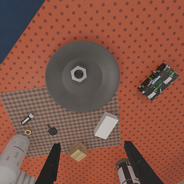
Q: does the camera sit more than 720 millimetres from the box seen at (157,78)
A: Nope
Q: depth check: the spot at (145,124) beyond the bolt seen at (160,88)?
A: Yep
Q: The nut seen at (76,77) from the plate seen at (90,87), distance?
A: 5.4 centimetres
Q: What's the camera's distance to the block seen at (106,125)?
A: 43.3 centimetres
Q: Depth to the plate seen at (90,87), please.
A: 40.0 centimetres
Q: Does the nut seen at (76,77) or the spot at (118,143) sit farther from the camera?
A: The spot at (118,143)
